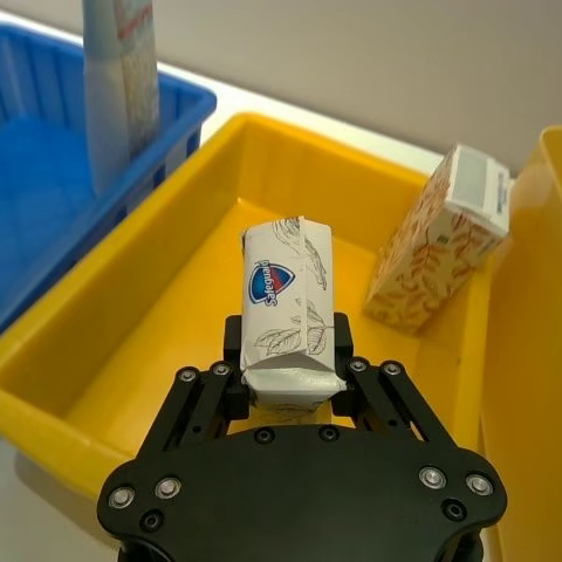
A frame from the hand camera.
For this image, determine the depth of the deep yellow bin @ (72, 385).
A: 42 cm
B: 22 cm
B
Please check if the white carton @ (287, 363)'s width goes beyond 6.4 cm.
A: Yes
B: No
B
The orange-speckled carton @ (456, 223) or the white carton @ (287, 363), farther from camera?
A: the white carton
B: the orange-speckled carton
B
